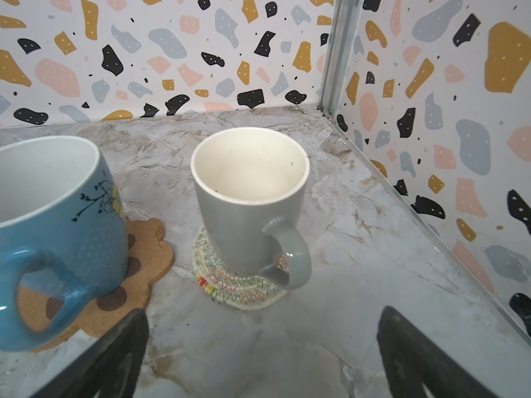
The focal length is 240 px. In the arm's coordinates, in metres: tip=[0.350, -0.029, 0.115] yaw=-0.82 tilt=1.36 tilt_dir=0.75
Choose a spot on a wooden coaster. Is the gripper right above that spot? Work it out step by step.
Wooden coaster: at (152, 254)
Spot straight below the gripper: (256, 392)
Error right in the picture ≈ -0.099 m
Error up in the picture ≈ 0.094 m
Picture right, in the arm's axes = (cos(yaw), sin(yaw)) = (cos(-0.82), sin(-0.82)) = (0.682, -0.731)
Picture up, in the arm's axes = (-sin(yaw), cos(yaw)) = (0.731, 0.682)
Move = error right × picture right + error up × picture up = -0.099 × (0.682, -0.731) + 0.094 × (0.731, 0.682) = (0.001, 0.136) m
Target = tip + move = (0.350, -0.029) + (0.001, 0.136) = (0.351, 0.107) m
Length of the move = √(0.001² + 0.136²) = 0.136 m
Lined up (within 0.02 m)? 0.136 ≥ 0.02, so no
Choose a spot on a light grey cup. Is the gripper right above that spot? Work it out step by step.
Light grey cup: at (250, 166)
Spot straight below the gripper: (256, 392)
Error right in the picture ≈ -0.008 m
Error up in the picture ≈ 0.128 m
Picture right, in the arm's axes = (cos(yaw), sin(yaw)) = (cos(-0.82), sin(-0.82)) = (0.682, -0.731)
Picture up, in the arm's axes = (-sin(yaw), cos(yaw)) = (0.731, 0.682)
Move = error right × picture right + error up × picture up = -0.008 × (0.682, -0.731) + 0.128 × (0.731, 0.682) = (0.088, 0.093) m
Target = tip + move = (0.350, -0.029) + (0.088, 0.093) = (0.438, 0.064) m
Length of the move = √(0.088² + 0.093²) = 0.128 m
Lined up (within 0.02 m)? 0.128 ≥ 0.02, so no
